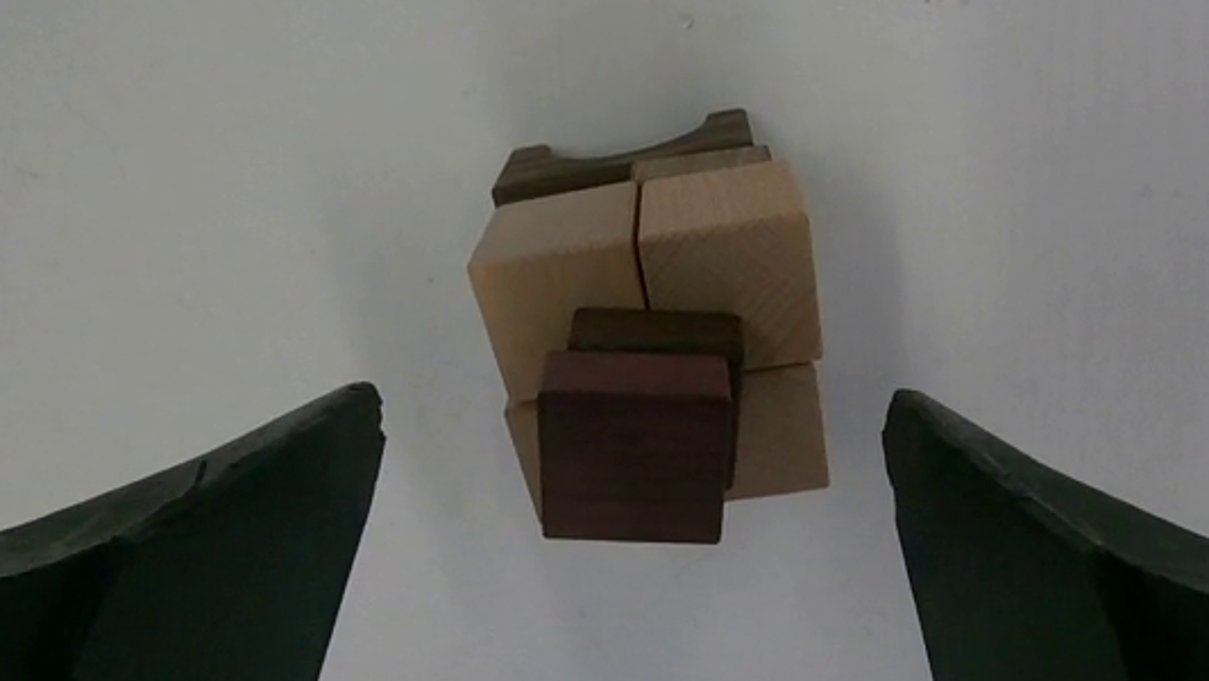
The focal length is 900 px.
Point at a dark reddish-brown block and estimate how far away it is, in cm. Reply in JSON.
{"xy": [636, 430], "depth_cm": 14.2}
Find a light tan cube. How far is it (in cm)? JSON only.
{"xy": [722, 232], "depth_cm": 15.6}
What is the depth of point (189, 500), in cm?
9.4
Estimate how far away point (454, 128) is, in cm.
22.3
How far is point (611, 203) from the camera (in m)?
0.175
